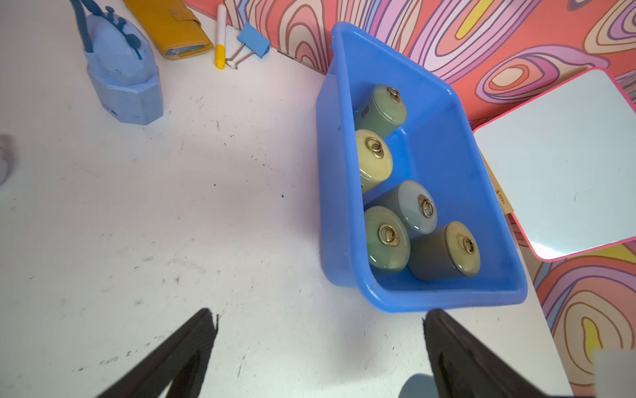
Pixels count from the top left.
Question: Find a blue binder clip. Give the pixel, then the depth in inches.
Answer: (252, 40), 15.8 inches

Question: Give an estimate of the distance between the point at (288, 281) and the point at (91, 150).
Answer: 10.2 inches.

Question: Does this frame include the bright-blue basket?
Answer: Yes.

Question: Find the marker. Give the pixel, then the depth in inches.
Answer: (220, 34), 14.6 inches

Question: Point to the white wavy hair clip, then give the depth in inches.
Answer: No white wavy hair clip visible.

